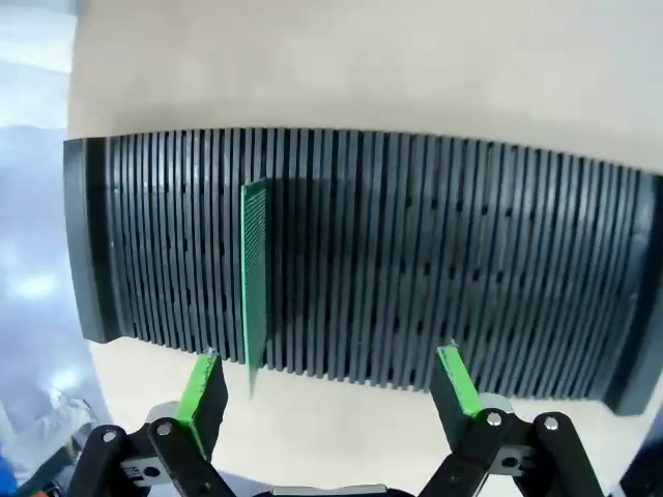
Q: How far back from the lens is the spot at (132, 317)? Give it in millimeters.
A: Estimated at 298 millimeters.
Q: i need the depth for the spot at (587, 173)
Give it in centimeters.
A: Maybe 19.8 centimeters.
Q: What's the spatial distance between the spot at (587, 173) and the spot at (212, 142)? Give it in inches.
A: They're about 10.0 inches apart.
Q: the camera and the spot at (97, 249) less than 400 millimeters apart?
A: Yes
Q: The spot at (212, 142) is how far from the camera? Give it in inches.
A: 9.7 inches or so.
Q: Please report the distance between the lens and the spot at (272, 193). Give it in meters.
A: Estimated at 0.247 meters.
